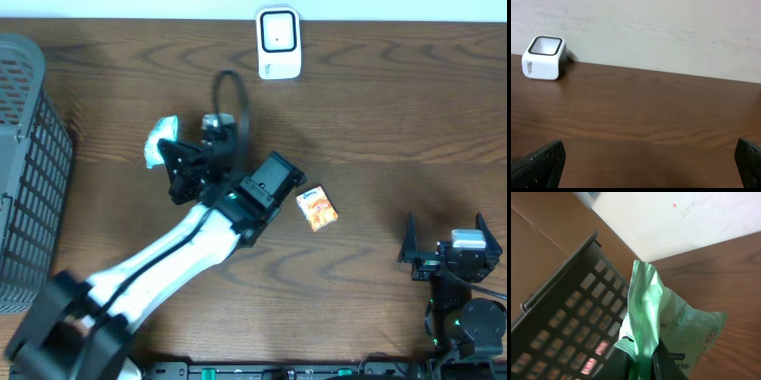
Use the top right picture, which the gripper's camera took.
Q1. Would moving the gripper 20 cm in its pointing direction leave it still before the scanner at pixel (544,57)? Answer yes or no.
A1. yes

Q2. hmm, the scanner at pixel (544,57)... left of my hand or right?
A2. left

